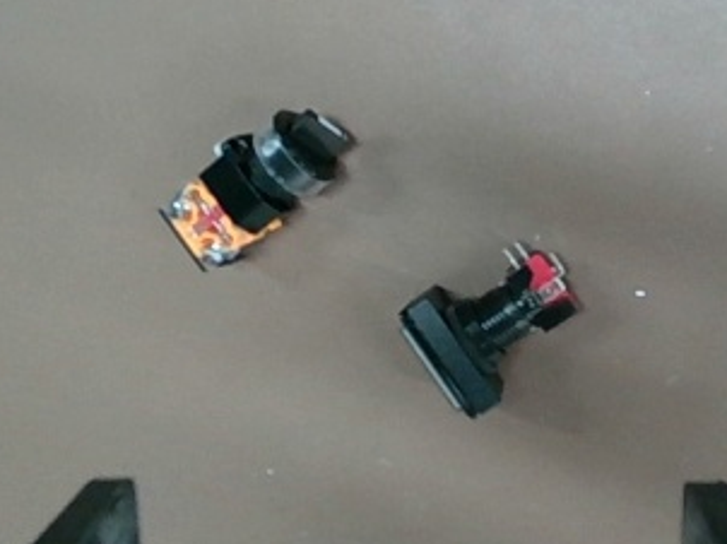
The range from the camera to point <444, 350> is 0.362 m.
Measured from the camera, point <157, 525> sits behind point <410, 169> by 0.074 m.
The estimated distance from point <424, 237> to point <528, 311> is 0.055 m.
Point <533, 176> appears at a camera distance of 0.367 m.
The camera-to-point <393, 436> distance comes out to 0.409 m.
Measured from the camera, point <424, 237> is 0.386 m away.
